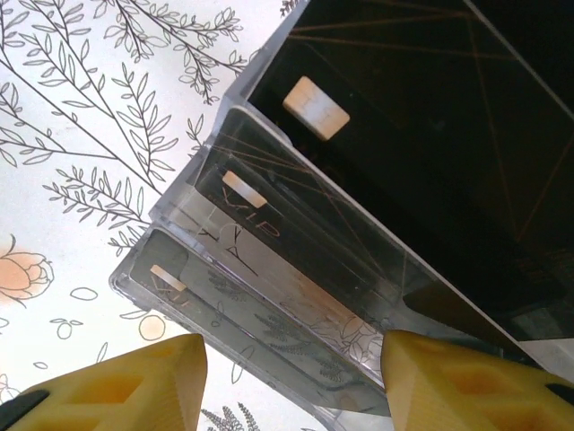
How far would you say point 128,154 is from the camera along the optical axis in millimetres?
121

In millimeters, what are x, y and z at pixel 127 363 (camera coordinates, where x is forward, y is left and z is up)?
(74, 34, -31)

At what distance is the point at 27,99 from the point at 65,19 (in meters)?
0.029

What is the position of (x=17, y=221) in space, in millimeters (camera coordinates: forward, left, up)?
(114, 90, -2)

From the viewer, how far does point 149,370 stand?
0.233ft

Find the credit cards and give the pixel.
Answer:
[404, 135]

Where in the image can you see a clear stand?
(179, 211)

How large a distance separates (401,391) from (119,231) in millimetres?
100

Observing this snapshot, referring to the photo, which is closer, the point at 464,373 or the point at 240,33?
the point at 464,373

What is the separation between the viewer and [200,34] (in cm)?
12.4

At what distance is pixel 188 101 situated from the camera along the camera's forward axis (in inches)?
4.89

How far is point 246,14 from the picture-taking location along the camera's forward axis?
127mm

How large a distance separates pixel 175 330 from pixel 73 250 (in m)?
0.045

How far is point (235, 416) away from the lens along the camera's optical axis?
13.2 cm

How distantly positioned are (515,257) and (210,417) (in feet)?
0.385

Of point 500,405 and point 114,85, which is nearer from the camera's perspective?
point 500,405

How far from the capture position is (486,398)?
0.198ft

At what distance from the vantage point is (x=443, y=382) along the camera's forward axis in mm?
65
